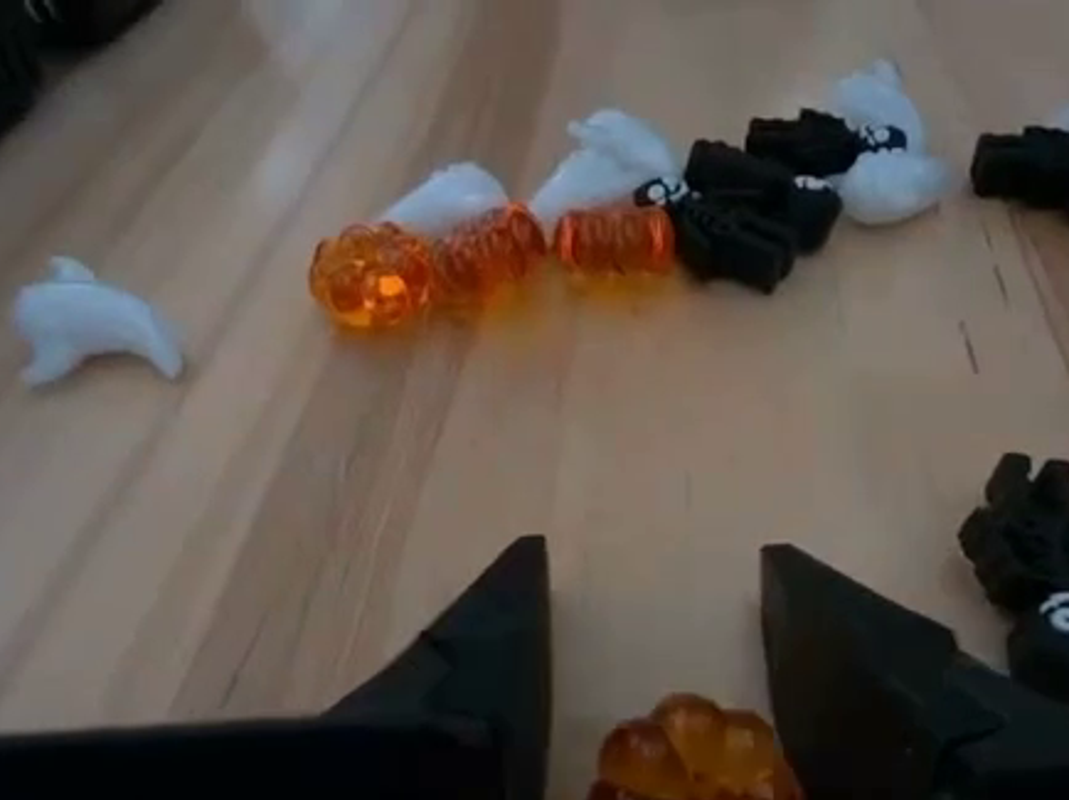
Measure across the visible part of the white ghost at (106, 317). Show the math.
Physical span ≈ 2.5 cm
Edge pixels: (16, 323), (161, 315)
Span in the image = √((161 - 16)² + (323 - 315)²) = 145 px
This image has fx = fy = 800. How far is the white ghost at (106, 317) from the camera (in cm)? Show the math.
Depth = focal length · physical span / span in the image = 800 · 2.5 / 145 = 13.8 cm
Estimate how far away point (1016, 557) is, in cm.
10.3
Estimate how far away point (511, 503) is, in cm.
12.3
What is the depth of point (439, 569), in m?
0.12
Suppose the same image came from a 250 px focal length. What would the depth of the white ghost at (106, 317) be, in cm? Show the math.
Depth = focal length · physical span / span in the image = 250 · 2.5 / 145 = 4.3 cm
